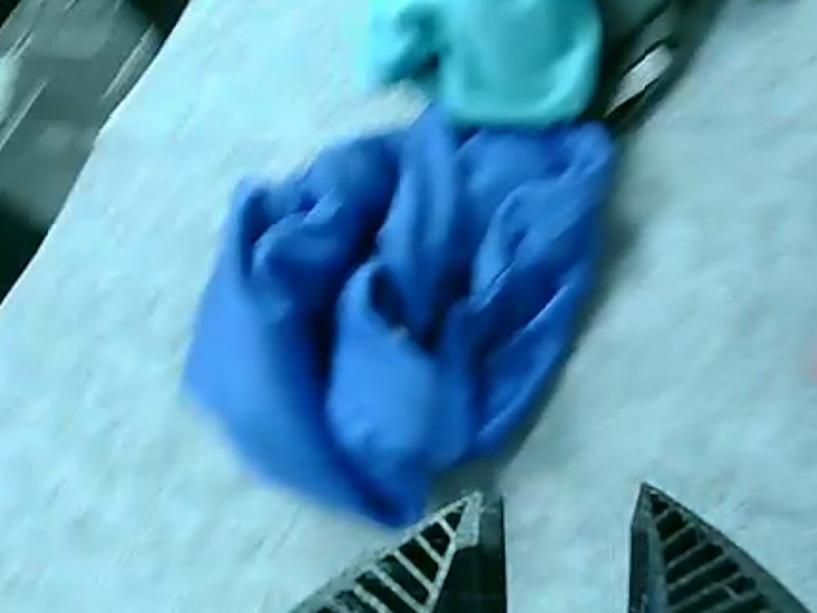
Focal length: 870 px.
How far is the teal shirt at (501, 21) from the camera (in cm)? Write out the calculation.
Actual size ≈ 8.9 cm
Edges: (370, 20), (602, 23)
Apparent size = √((602 - 370)² + (23 - 20)²) = 232 px
Depth = focal length × actual size / apparent size = 870 × 8.9 / 232 = 33.4 cm
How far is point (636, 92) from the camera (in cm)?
34.7
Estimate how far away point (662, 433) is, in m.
0.30
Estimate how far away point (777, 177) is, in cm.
31.6
